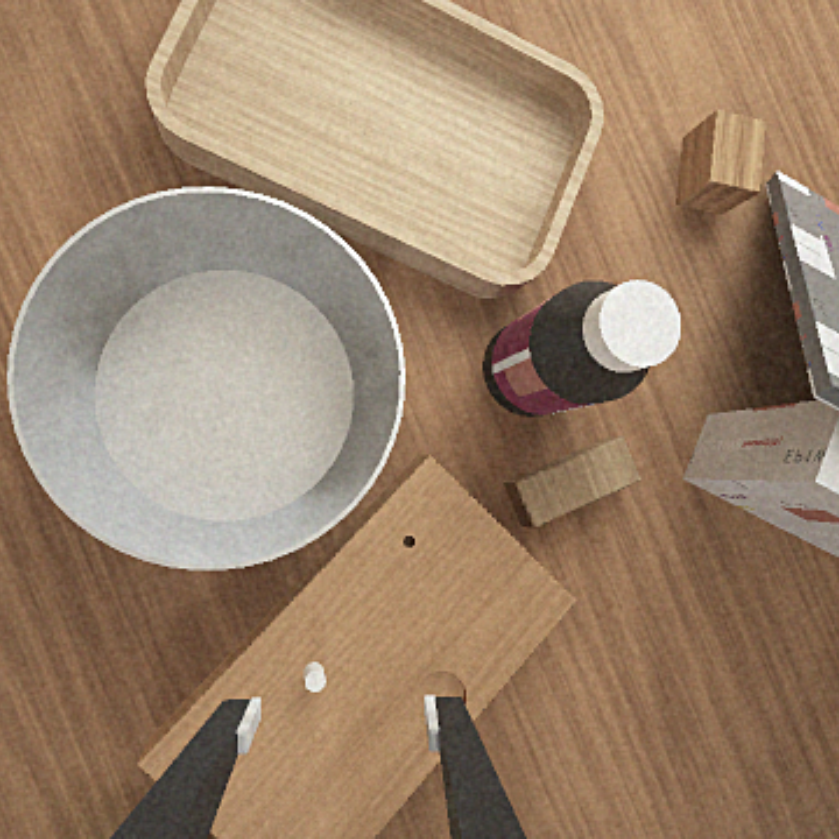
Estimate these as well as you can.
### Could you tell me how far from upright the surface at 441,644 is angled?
90 degrees

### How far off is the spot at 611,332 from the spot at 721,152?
0.16 m

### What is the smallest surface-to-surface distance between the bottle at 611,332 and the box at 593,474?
0.02 m

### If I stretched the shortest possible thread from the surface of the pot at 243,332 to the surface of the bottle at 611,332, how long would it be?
0.05 m

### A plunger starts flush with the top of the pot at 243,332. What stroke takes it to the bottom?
0.06 m

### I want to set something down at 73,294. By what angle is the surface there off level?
83 degrees

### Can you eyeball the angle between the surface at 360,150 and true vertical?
90 degrees

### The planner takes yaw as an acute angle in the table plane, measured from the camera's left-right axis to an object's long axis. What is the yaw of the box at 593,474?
22 degrees

